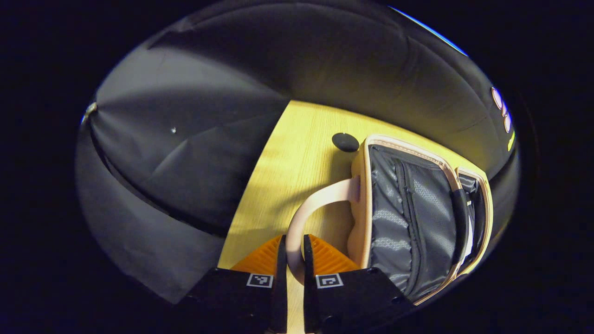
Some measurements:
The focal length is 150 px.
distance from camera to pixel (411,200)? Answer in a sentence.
The distance from the camera to pixel (411,200) comes out to 164 mm.
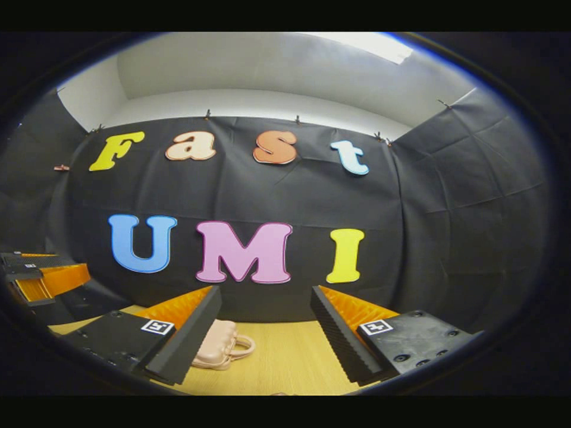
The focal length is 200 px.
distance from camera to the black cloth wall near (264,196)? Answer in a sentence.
The distance from the camera to the black cloth wall near (264,196) comes out to 782 mm.
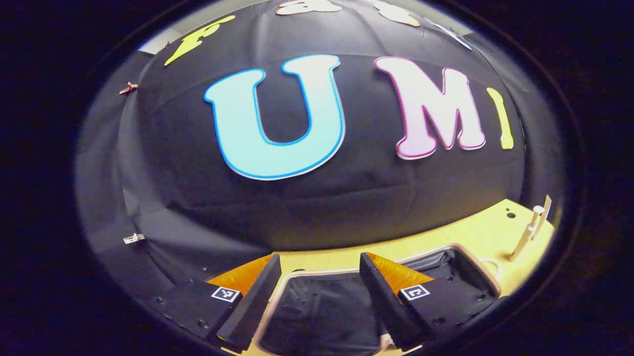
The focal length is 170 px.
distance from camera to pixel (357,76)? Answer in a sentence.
The distance from the camera to pixel (357,76) comes out to 271 mm.
